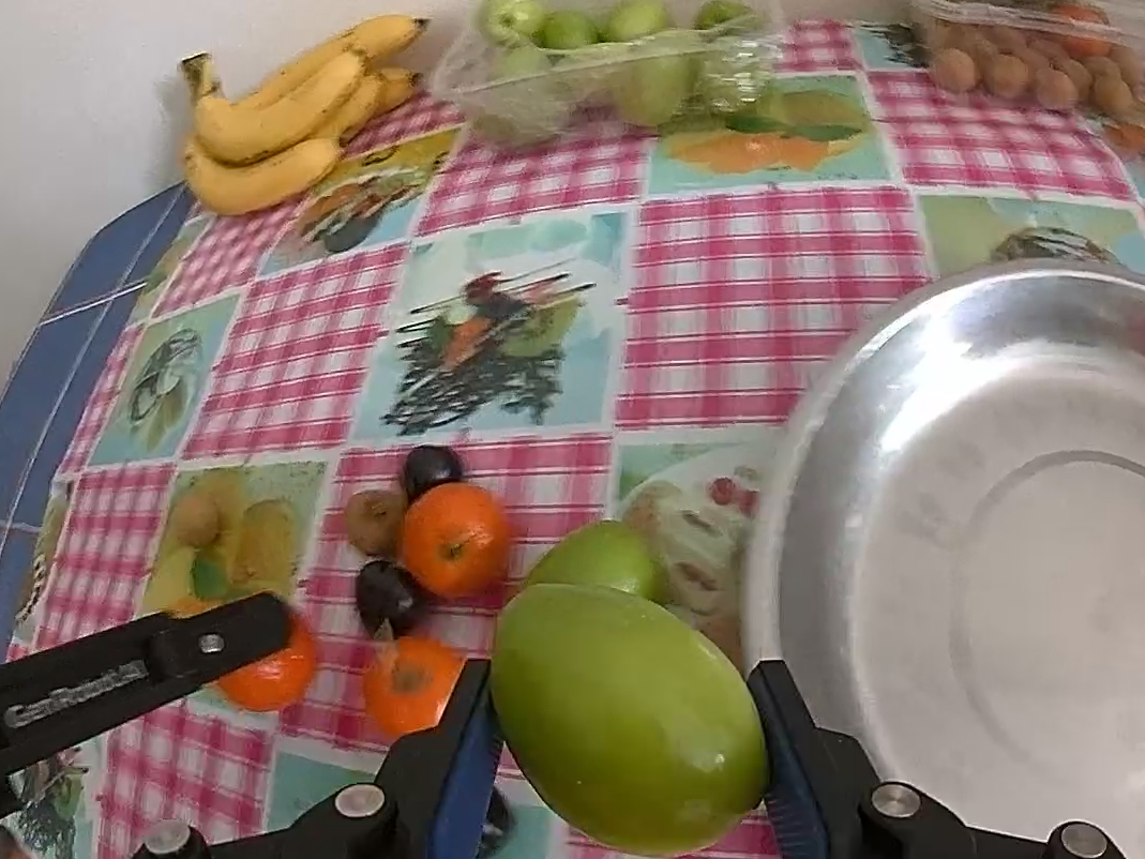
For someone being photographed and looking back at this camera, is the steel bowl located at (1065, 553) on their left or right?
left
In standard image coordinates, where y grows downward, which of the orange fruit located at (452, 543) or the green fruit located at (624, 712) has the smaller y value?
the orange fruit
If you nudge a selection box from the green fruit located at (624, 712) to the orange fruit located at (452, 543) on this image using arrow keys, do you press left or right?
left
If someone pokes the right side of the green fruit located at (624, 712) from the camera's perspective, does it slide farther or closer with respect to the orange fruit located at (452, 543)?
closer
